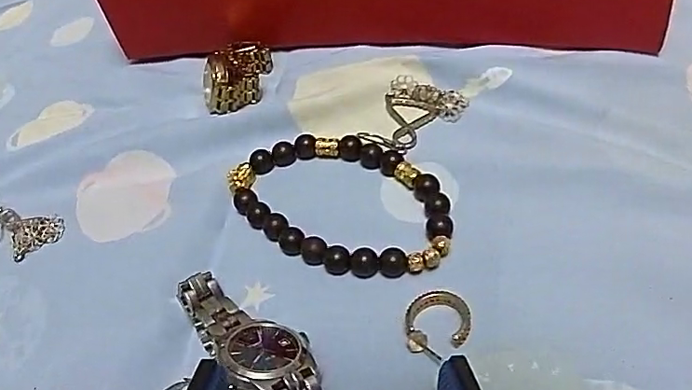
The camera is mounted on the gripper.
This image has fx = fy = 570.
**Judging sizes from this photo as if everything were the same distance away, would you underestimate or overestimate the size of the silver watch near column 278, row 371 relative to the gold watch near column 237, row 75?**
overestimate

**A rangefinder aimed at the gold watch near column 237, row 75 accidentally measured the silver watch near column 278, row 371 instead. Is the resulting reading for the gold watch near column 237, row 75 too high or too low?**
too low

